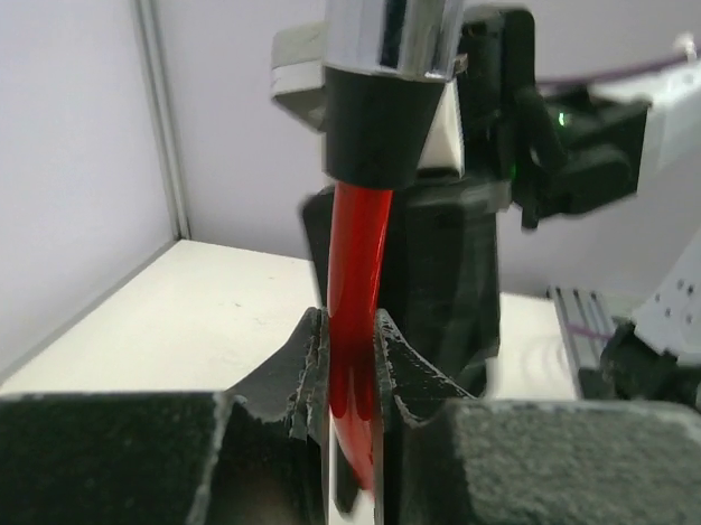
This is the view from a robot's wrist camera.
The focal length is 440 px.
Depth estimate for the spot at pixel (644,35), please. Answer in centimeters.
56.5
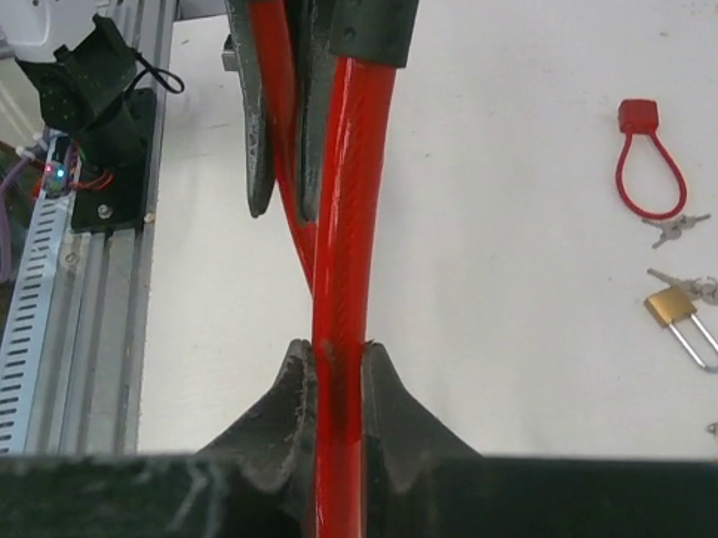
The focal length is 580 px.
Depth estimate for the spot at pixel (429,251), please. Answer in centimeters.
51.5
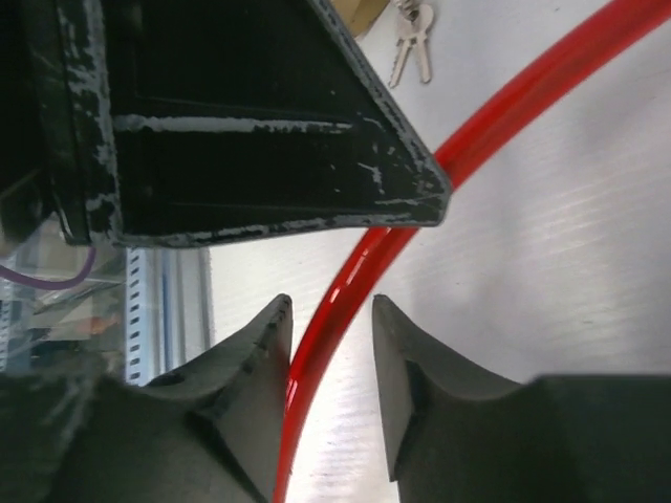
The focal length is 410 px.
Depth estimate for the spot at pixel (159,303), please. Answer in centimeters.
32.2
